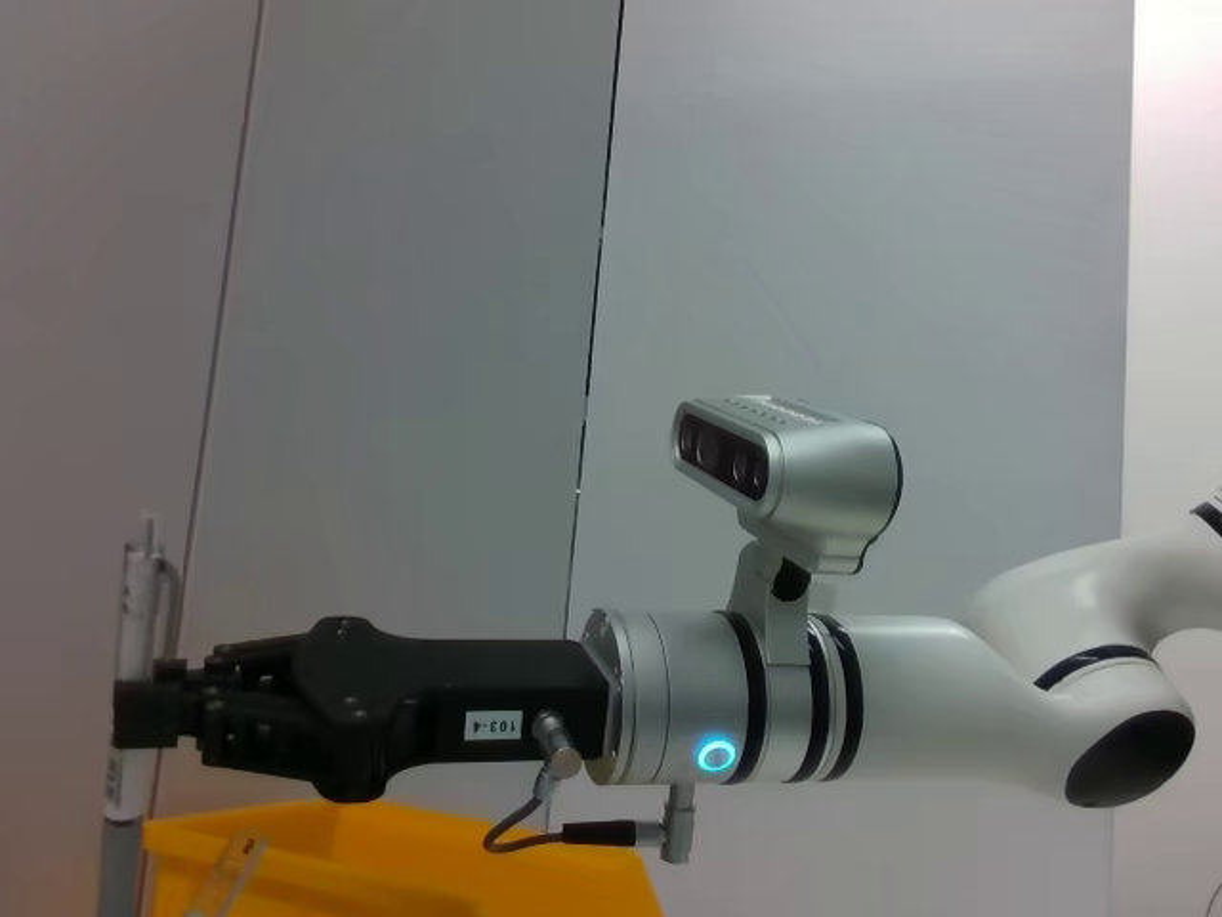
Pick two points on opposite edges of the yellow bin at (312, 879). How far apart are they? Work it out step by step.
True span ≈ 22.1 cm
Edge pixels: (155, 858), (640, 858)
Apparent span = 640 - 155 = 485 px
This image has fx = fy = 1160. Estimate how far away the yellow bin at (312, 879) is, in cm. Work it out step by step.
Depth = focal length · true span / apparent span = 1160 · 22.1 / 485 = 52.9 cm
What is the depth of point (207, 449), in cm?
58.9
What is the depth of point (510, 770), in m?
0.867
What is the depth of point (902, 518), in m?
0.844
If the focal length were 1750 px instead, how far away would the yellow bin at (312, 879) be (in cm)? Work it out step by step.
Depth = focal length · true span / apparent span = 1750 · 22.1 / 485 = 79.7 cm
